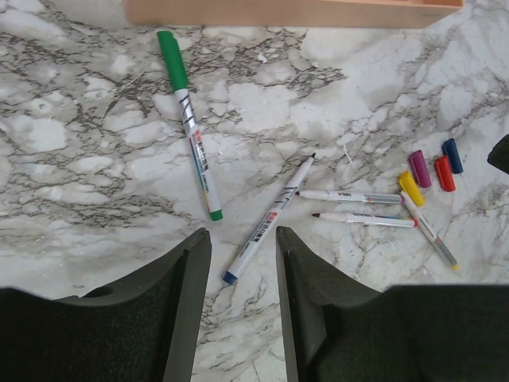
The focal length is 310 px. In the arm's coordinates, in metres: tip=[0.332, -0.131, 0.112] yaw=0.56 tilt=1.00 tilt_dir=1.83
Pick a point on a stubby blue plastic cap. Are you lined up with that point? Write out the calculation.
Stubby blue plastic cap: pixel (231, 278)
Spot straight below the gripper: (192, 226)
Error right in the picture ≈ 0.028 m
Error up in the picture ≈ -0.041 m
Picture right, in the arm's axes = (cos(yaw), sin(yaw)) = (cos(0.56), sin(0.56)) = (0.847, 0.531)
Picture up, in the arm's axes = (-sin(yaw), cos(yaw)) = (-0.531, 0.847)
Move = error right * picture right + error up * picture up = 0.028 * (0.847, 0.531) + (-0.041) * (-0.531, 0.847) = (0.045, -0.020) m
New position = tip + move = (0.332, -0.131) + (0.045, -0.020) = (0.377, -0.151) m
Length of the move = sqrt(0.045^2 + (-0.020)^2) = 0.049 m
Lined up (within 0.02 m)? 0.049 >= 0.02, so no
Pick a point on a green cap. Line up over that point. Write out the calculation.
Green cap: pixel (170, 49)
Spot straight below the gripper: (192, 226)
Error right in the picture ≈ -0.021 m
Error up in the picture ≈ 0.124 m
Picture right, in the arm's axes = (cos(yaw), sin(yaw)) = (cos(0.56), sin(0.56)) = (0.847, 0.531)
Picture up, in the arm's axes = (-sin(yaw), cos(yaw)) = (-0.531, 0.847)
Move = error right * picture right + error up * picture up = -0.021 * (0.847, 0.531) + 0.124 * (-0.531, 0.847) = (-0.084, 0.094) m
New position = tip + move = (0.332, -0.131) + (-0.084, 0.094) = (0.248, -0.037) m
Length of the move = sqrt((-0.084)^2 + 0.094^2) = 0.126 m
Lined up already (within 0.02 m)? 0.126 >= 0.02, so no
